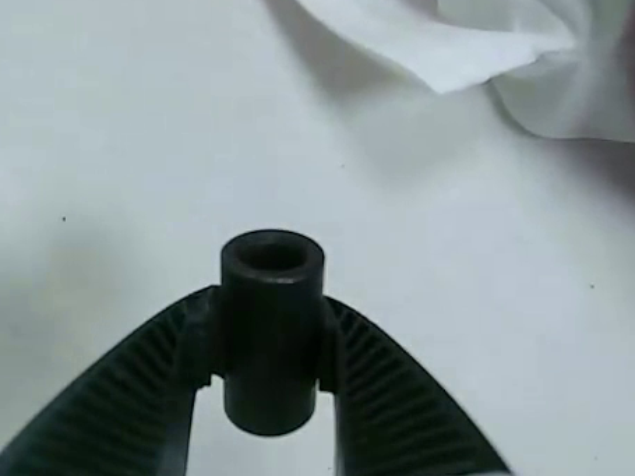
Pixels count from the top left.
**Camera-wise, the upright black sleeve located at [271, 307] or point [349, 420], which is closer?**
point [349, 420]

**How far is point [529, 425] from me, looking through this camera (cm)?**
21.3

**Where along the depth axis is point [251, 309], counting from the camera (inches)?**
4.7

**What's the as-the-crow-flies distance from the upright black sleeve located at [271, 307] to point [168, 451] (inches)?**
1.4

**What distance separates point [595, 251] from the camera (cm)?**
21.3

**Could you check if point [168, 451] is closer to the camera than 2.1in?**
no

